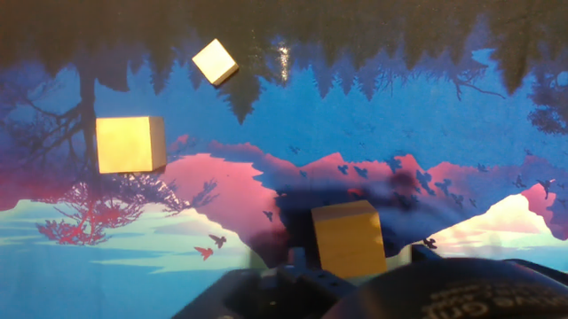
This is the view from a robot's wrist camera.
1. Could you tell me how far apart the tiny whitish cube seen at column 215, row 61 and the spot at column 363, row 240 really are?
21.9 centimetres.
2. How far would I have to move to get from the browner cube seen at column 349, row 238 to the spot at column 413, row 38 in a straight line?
21.3 centimetres.
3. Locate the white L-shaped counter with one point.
I can't find the white L-shaped counter in this picture.
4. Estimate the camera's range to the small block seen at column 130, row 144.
36.9 centimetres.
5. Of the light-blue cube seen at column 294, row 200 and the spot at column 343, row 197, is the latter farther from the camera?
I don't see the light-blue cube anywhere in the frame.
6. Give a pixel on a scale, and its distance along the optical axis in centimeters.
I don't see a scale.
